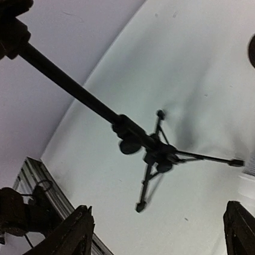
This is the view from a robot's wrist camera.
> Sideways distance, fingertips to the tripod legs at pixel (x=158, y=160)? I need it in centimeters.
Right 0.2 centimeters.
